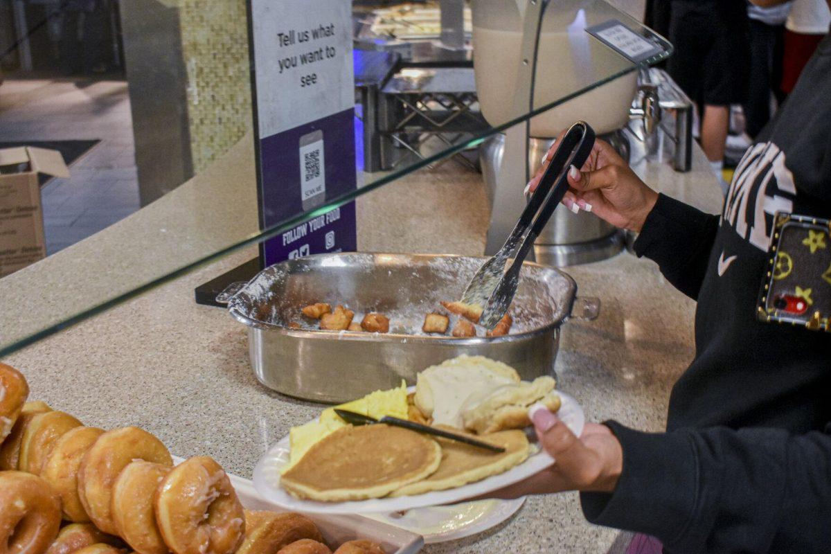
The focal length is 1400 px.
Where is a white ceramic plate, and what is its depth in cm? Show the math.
Position in the image: (415, 501)
Edge pixels: (263, 496), (580, 433)
Apparent span = √((580 - 263)² + (496 - 433)²) = 323 px
Actual span ≈ 26.8 cm
Distance = focal length × actual span / apparent span = 1400 × 26.8 / 323 = 116.2 cm
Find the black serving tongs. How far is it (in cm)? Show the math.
Position in the image: (528, 229)
Edge pixels: (479, 324), (586, 123)
Apparent span = √((586 - 479)² + (324 - 123)²) = 228 px
Actual span ≈ 25.2 cm
Distance = focal length × actual span / apparent span = 1400 × 25.2 / 228 = 154.7 cm
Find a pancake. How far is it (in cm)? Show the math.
Position in the image: (362, 465)
Edge pixels: (281, 481), (440, 448)
Apparent span = √((440 - 281)² + (481 - 448)²) = 162 px
Actual span ≈ 13.8 cm
Distance = focal length × actual span / apparent span = 1400 × 13.8 / 162 = 119.3 cm
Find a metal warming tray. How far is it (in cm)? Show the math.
Position in the image: (406, 313)
Edge pixels: (236, 318), (597, 308)
Apparent span = √((597 - 236)² + (318 - 308)²) = 361 px
Actual span ≈ 49.2 cm
Distance = focal length × actual span / apparent span = 1400 × 49.2 / 361 = 190.8 cm
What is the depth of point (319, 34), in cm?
193.1
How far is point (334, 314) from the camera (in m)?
1.943
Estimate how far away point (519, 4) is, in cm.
179.7
